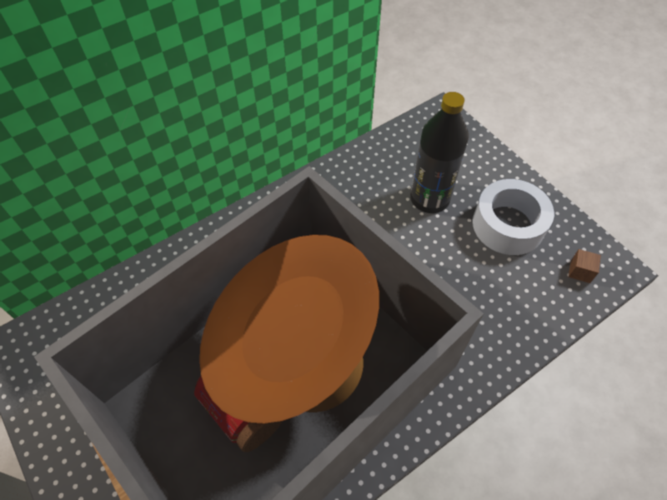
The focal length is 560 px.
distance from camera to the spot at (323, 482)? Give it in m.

approx. 0.600 meters

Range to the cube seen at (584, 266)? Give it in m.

approx. 0.827 meters

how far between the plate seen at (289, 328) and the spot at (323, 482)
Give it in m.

approx. 0.174 meters

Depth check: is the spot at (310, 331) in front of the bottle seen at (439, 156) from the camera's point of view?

yep

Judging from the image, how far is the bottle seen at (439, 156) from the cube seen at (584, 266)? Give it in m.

approx. 0.273 meters

